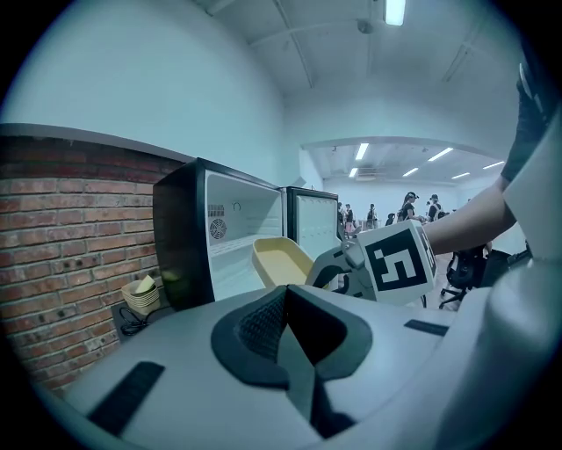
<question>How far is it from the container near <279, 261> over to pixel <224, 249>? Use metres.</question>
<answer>About 0.190 metres.</answer>
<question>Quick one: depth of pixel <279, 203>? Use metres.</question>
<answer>About 0.601 metres.</answer>
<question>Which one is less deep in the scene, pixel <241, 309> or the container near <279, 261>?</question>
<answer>Pixel <241, 309>.</answer>
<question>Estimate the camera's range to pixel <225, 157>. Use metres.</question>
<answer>About 0.818 metres.</answer>
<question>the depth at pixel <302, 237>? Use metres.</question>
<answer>About 0.642 metres.</answer>
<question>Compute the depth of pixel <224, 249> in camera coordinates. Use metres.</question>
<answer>About 0.374 metres.</answer>
